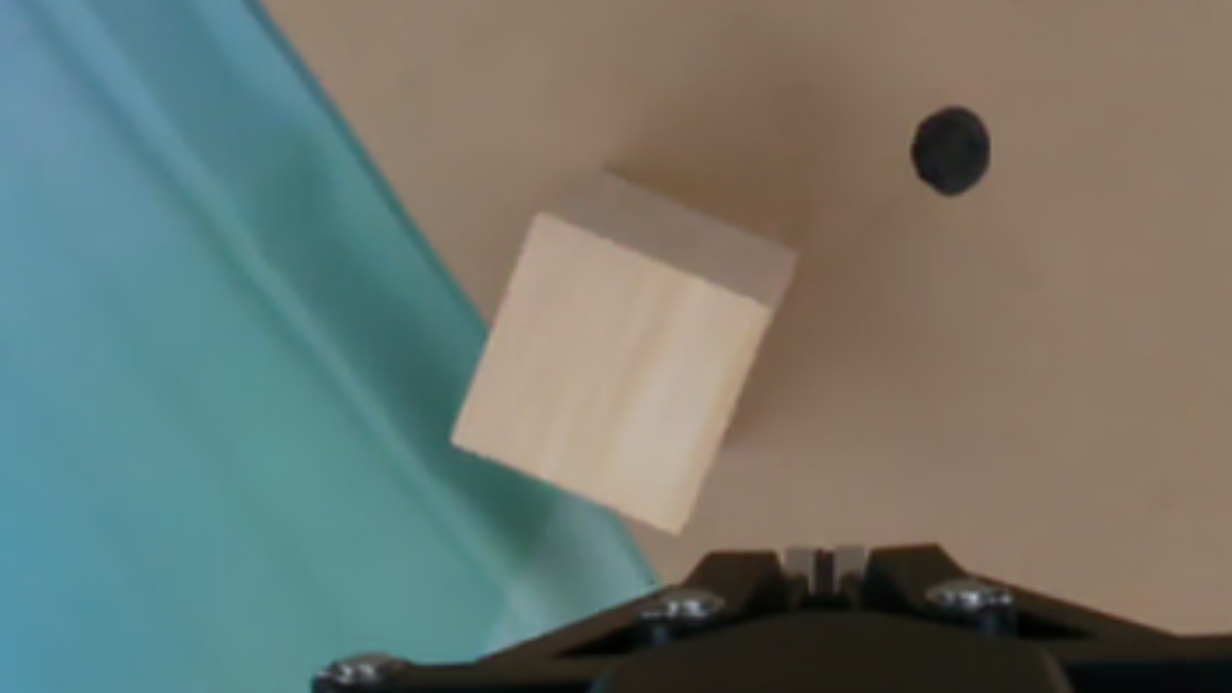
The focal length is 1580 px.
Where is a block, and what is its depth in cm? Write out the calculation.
Position in the image: (649, 285)
Endpoints: (563, 485), (680, 204)
Span in the image = sqrt((680 - 563)**2 + (485 - 204)**2) = 304 px
Real span ~ 7.6 cm
Depth = focal length * real span / span in the image = 1580 * 7.6 / 304 = 39.5 cm
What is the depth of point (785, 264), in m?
0.40
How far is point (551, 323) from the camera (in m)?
0.36
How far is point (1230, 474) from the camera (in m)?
0.41
